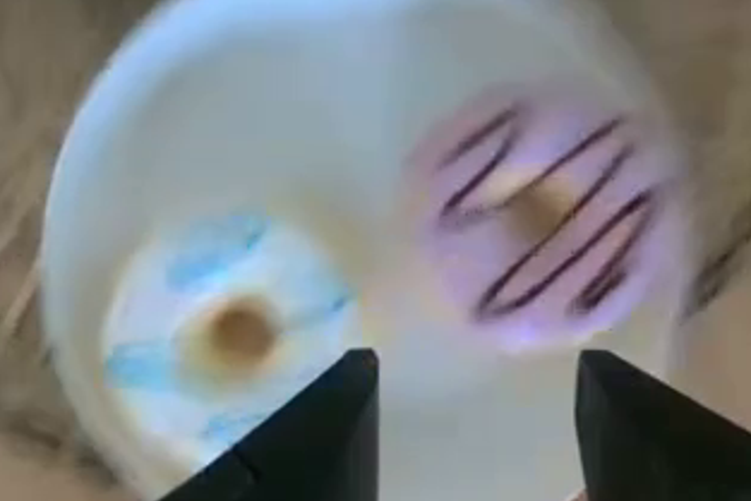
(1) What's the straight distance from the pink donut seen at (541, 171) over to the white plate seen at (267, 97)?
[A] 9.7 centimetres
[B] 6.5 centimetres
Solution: A
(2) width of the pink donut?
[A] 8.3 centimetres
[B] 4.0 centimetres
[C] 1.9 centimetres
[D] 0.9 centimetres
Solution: A
